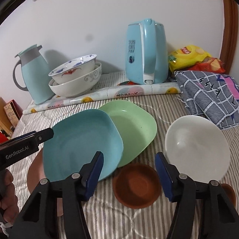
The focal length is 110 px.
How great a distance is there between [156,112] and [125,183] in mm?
181

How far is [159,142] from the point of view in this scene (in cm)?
21.2

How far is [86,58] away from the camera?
1.275 feet

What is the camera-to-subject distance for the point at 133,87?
0.301 m

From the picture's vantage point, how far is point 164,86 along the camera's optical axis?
289 mm

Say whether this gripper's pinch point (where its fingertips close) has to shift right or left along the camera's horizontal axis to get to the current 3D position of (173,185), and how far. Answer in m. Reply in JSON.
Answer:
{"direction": "right", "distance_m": 0.025}

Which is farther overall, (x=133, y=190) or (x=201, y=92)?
(x=201, y=92)

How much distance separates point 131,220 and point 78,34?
564mm

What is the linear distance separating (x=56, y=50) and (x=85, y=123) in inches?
15.66

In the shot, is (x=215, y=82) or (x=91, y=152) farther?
(x=215, y=82)

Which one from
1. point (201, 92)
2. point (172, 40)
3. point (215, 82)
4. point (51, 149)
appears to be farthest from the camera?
point (172, 40)

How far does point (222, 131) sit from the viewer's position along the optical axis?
7.67 inches

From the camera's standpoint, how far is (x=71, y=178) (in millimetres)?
70

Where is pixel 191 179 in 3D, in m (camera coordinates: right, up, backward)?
(0.051, -0.043, -0.062)

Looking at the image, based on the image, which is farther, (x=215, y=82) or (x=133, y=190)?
(x=215, y=82)

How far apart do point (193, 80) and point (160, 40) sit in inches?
5.66

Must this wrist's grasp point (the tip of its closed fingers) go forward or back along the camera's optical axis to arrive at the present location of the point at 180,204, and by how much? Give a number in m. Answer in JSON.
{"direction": "back", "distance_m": 0.084}

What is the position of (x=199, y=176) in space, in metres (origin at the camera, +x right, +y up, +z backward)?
(0.141, -0.102, -0.145)

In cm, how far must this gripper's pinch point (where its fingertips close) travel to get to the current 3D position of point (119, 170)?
6.0

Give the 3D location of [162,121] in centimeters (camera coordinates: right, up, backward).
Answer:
(9.8, -0.3, -24.7)

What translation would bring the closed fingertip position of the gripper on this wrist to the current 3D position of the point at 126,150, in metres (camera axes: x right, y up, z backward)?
(0.001, -0.016, -0.082)

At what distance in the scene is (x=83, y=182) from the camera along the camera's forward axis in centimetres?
6.9

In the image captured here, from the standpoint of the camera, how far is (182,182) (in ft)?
0.200

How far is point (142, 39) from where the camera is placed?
0.238 metres

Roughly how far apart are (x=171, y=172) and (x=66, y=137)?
0.198 m

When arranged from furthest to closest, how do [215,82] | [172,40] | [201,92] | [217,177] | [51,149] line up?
[172,40]
[215,82]
[201,92]
[51,149]
[217,177]

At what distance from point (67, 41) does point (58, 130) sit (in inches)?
14.99
